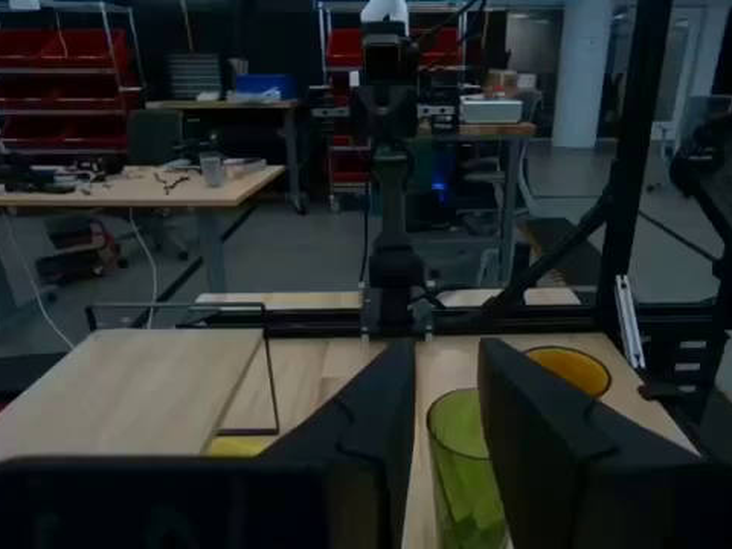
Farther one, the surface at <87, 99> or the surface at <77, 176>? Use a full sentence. Between the surface at <87, 99> and the surface at <77, 176>, the more distant from the lens is the surface at <87, 99>.
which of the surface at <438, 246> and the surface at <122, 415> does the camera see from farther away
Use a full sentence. Out of the surface at <438, 246> and the surface at <122, 415>, the one further from the camera is the surface at <438, 246>.
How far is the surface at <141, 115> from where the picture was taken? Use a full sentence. Seen from the camera, the surface at <141, 115> lies at a depth of 3.55 metres.
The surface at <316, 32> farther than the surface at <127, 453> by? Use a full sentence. With the surface at <127, 453> set to zero depth, the surface at <316, 32> sits at 4.07 metres.
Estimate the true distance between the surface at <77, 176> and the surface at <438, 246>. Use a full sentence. Taking depth into account, the surface at <77, 176> and the surface at <438, 246> are 1.92 metres apart.
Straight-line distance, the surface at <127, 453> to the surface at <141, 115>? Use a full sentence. Going straight from the surface at <127, 453> to the surface at <141, 115> covers 3.65 metres.
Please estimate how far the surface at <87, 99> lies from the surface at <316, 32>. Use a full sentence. The 3D distance between the surface at <87, 99> and the surface at <316, 32> comes to 2.01 metres.
